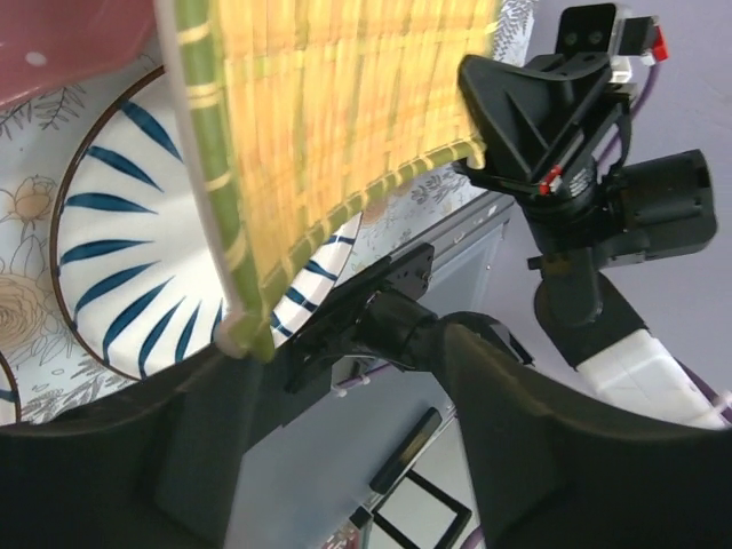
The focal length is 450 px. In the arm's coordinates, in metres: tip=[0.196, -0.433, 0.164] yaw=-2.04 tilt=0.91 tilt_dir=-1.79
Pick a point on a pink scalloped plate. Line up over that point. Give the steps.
Pink scalloped plate: pixel (57, 45)
Spot straight below the gripper: (142, 207)
Gap right in the picture ≈ -0.012 m
Gap up in the picture ≈ 0.073 m
Picture right, in the arm's axes = (cos(yaw), sin(yaw)) = (cos(-2.04), sin(-2.04)) = (-0.452, -0.892)
Picture up, in the arm's axes = (-sin(yaw), cos(yaw)) = (0.892, -0.452)
Move = gap right × picture right + gap up × picture up = -0.012 × (-0.452, -0.892) + 0.073 × (0.892, -0.452) = (0.071, -0.022) m
Target = tip + move = (0.196, -0.433) + (0.071, -0.022) = (0.267, -0.455) m
Length of the move = √(0.071² + (-0.022)²) = 0.074 m
Already lined up (within 0.02 m)? 0.074 ≥ 0.02, so no
